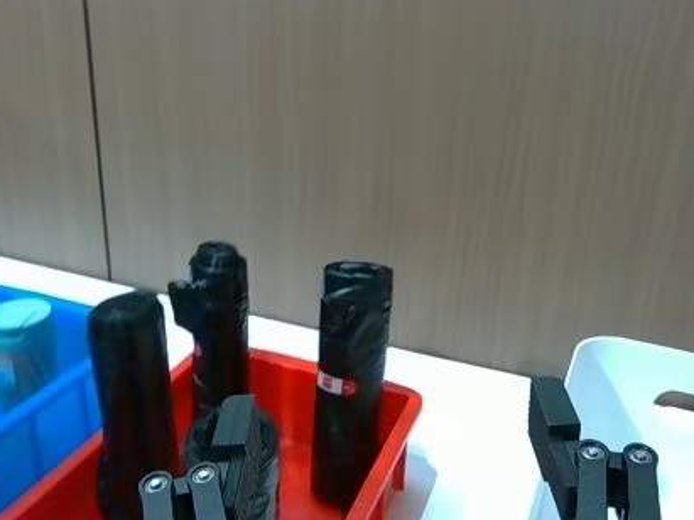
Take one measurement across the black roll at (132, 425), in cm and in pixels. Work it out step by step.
True size ≈ 3.8 cm
Edges: (103, 427), (172, 423)
Size in the image = √((172 − 103)² + (427 − 423)²) = 69 px
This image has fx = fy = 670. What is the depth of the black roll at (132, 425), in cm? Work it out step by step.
Distance from the camera = focal length × true size ÷ size in the image = 670 × 3.8 ÷ 69 = 36.9 cm
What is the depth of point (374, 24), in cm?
56.9
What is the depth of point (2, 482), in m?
0.415
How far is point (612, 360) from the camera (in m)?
0.457
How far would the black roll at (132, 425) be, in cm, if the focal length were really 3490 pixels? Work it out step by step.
Distance from the camera = focal length × true size ÷ size in the image = 3490 × 3.8 ÷ 69 = 192.2 cm
